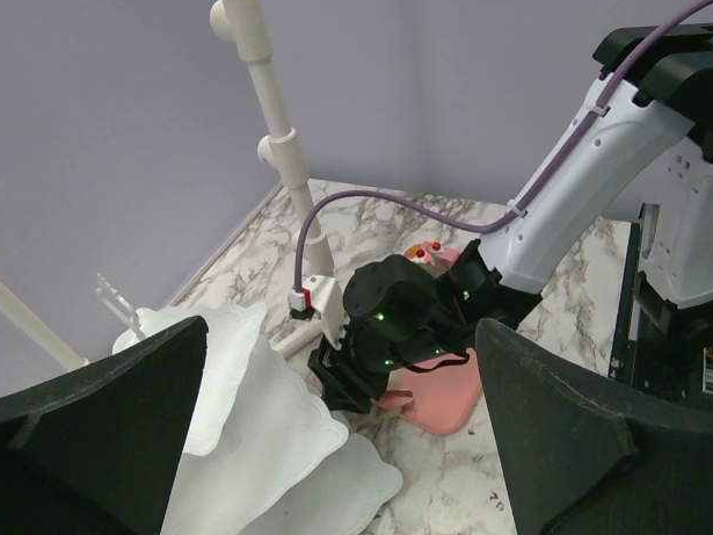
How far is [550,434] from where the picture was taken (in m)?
0.092

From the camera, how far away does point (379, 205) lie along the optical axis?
932mm

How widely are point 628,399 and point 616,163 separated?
1.014ft

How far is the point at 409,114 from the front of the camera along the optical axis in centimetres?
85.9

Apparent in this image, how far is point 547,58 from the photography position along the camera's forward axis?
2.236 ft

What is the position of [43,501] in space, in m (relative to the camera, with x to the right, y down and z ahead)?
(-0.050, 0.038, 0.073)

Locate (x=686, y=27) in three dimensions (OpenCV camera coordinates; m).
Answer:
(0.243, -0.176, 0.329)

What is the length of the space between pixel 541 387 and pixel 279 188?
100.0 cm

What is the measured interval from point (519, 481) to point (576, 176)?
298 millimetres

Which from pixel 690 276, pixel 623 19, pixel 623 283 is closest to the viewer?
pixel 690 276

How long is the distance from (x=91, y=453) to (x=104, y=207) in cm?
72.5

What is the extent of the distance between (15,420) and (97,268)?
2.438ft

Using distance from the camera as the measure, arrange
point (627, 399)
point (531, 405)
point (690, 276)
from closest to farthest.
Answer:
point (627, 399) < point (531, 405) < point (690, 276)

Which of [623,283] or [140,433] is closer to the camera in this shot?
[140,433]

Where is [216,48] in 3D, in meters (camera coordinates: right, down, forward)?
(-0.259, -0.404, 0.837)

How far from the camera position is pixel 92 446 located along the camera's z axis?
86mm

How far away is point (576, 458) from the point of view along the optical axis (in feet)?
0.263

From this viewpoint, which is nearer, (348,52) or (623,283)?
(623,283)

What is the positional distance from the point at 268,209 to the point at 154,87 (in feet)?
1.096

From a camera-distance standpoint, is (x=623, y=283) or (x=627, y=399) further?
(x=623, y=283)

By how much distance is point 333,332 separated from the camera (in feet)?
1.594

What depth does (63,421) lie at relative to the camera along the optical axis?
3.04 inches

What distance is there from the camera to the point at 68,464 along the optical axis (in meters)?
0.079
